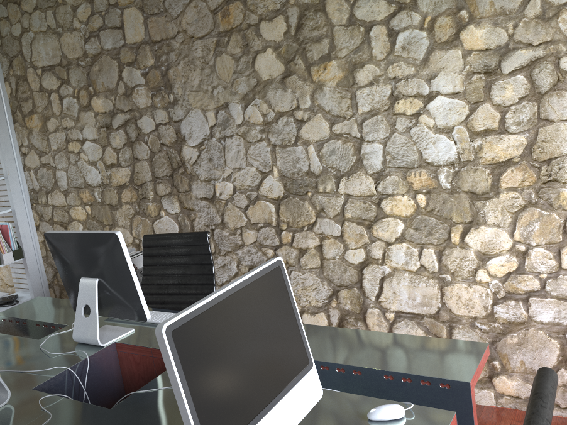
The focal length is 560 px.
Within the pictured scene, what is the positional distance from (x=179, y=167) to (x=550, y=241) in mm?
2172

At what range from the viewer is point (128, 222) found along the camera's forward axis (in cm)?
390

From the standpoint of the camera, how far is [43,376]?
85.9 inches

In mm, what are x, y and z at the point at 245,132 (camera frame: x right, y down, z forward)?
(-220, -464, 3205)

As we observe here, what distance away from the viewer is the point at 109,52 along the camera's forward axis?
3619mm

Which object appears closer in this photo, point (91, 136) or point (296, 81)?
point (296, 81)

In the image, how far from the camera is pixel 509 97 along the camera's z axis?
243cm

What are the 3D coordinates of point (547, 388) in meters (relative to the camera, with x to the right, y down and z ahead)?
(0.51, 0.34, 1.09)

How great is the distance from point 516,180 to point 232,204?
1.62 meters

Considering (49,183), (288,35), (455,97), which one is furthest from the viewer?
(49,183)

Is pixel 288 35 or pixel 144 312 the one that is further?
pixel 288 35

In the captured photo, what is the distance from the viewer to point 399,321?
9.80 ft

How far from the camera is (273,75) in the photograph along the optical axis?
3.02m

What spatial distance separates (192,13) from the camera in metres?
3.20

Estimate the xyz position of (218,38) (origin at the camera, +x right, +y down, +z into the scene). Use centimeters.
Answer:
(-37, -100, 315)

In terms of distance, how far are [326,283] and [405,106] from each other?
3.59 ft

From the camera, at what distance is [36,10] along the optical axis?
153 inches

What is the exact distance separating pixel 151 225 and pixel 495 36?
2451 mm

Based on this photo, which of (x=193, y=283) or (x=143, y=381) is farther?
(x=193, y=283)

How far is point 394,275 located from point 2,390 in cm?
184

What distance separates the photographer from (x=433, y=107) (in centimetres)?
260

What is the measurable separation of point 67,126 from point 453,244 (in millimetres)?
2817

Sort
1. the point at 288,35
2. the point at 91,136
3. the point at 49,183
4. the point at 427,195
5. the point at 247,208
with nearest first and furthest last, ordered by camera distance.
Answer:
1. the point at 427,195
2. the point at 288,35
3. the point at 247,208
4. the point at 91,136
5. the point at 49,183
